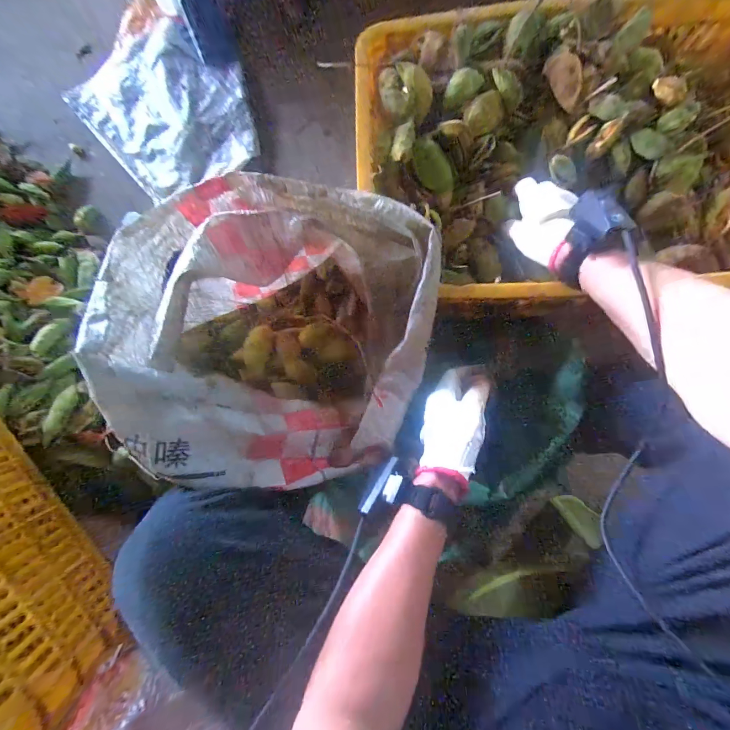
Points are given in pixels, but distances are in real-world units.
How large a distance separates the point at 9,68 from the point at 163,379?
1415mm

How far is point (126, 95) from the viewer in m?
0.931

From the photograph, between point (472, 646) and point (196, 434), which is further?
point (196, 434)

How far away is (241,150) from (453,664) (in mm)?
1057

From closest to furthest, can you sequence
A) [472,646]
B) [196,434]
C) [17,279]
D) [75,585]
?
1. [472,646]
2. [196,434]
3. [75,585]
4. [17,279]

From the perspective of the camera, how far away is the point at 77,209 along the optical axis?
2.877 feet

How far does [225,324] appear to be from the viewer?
2.161ft

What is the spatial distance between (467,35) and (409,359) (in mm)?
484

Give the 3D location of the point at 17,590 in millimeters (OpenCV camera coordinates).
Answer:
(-478, 309, 467)

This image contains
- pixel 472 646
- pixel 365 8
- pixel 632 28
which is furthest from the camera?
pixel 365 8

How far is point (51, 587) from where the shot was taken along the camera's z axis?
511mm

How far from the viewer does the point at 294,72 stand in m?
0.877

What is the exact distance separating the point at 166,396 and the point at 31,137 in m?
1.127

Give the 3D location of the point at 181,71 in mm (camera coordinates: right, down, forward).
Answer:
(-500, -802, 929)

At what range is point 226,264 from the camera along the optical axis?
1.241ft

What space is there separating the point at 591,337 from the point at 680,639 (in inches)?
13.08

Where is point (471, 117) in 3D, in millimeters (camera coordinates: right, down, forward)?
(150, -350, 480)

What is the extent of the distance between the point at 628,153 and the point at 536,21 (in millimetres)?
216

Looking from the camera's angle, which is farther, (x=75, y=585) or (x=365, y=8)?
(x=365, y=8)

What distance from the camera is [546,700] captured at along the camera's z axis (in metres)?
0.269

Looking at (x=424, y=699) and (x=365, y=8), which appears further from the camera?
(x=365, y=8)

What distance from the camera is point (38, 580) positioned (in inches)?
19.52

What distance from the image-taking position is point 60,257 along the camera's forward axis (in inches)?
31.61
